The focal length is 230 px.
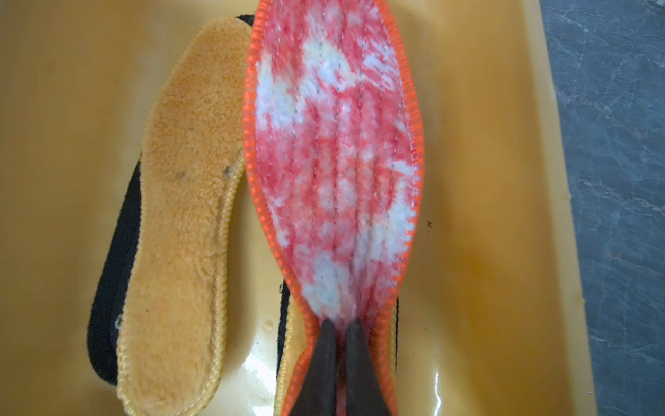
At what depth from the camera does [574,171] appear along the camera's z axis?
0.509 feet

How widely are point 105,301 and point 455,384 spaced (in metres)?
0.20

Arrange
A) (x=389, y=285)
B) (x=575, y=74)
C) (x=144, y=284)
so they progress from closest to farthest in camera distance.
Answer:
(x=389, y=285) → (x=144, y=284) → (x=575, y=74)

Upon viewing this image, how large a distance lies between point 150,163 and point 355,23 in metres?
0.13

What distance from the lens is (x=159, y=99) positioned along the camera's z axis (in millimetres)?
145

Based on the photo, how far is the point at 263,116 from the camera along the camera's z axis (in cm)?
8.7

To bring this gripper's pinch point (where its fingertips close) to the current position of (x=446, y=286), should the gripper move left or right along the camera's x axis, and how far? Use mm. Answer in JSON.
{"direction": "right", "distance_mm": 63}

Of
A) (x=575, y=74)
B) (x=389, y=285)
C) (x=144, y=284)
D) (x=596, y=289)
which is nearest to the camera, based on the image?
(x=389, y=285)

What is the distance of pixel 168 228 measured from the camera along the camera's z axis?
122 millimetres

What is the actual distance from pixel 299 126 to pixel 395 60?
0.143 feet

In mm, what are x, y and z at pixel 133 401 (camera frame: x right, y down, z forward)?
(-95, 87, 109)

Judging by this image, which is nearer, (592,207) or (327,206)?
(327,206)

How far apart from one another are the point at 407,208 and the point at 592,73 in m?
0.20

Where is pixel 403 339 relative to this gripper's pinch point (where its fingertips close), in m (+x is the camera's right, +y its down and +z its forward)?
(0.038, 0.024, 0.040)

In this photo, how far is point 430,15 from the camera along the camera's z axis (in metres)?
0.16

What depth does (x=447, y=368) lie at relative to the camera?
0.13m

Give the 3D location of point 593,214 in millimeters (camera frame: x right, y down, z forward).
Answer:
(164, 8, 150)

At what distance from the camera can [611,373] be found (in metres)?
0.13

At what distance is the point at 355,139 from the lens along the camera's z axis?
87 millimetres

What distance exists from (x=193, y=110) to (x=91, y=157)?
0.06 meters

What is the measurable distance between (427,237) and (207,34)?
7.36 inches

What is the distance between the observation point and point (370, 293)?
0.08 meters

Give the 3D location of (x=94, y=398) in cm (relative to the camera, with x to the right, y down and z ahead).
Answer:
(-13.5, 10.1, 12.9)

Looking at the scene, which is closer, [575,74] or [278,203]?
[278,203]

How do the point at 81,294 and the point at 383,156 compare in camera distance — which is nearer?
the point at 383,156

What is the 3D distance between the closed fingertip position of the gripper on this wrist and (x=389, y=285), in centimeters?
3.2

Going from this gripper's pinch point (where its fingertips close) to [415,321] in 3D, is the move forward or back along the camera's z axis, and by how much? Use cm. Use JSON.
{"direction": "forward", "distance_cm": 4.2}
